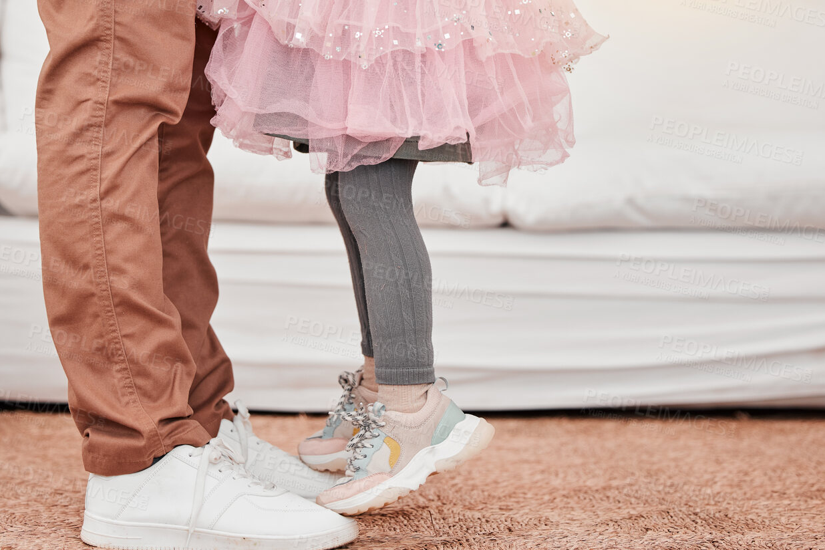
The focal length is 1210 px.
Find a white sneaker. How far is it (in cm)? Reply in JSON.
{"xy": [206, 510], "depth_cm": 123.1}
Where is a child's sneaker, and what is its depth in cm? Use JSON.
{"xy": [402, 452], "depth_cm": 125.1}
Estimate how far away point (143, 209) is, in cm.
122.2
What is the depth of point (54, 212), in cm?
120.8
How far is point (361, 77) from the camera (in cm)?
122.1
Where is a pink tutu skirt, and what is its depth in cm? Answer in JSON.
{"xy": [385, 21], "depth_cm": 121.8}
